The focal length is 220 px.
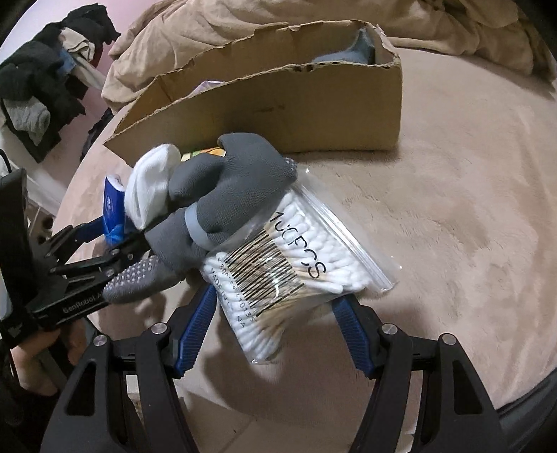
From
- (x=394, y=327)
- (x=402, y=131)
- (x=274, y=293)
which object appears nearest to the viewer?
(x=394, y=327)

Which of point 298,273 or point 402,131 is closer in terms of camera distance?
point 298,273

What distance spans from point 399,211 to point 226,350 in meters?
0.137

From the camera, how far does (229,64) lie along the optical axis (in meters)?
0.188

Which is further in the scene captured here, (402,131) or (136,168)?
(402,131)

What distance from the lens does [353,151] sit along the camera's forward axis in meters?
0.141

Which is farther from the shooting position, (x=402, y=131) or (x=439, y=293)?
(x=402, y=131)

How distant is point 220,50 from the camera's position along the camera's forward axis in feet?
0.568

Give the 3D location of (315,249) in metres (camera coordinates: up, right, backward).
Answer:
(-0.011, 0.017, -0.099)

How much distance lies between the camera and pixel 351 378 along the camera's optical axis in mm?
93

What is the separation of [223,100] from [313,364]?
0.161 m

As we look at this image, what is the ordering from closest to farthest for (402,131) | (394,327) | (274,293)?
(394,327) → (274,293) → (402,131)

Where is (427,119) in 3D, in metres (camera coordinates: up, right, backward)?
(0.091, 0.127, -0.138)

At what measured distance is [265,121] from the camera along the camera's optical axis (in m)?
0.127

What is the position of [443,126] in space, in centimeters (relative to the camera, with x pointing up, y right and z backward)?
(8.3, 13.9, -13.0)

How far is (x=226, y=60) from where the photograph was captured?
0.601 ft

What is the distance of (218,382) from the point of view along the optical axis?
0.115 metres

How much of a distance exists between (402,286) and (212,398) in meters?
0.144

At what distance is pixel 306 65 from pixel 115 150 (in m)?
0.194

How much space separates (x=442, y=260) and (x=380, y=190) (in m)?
0.058

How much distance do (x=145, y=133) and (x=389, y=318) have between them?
213 millimetres

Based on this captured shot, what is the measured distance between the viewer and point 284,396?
0.328ft

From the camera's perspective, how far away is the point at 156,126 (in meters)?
0.134
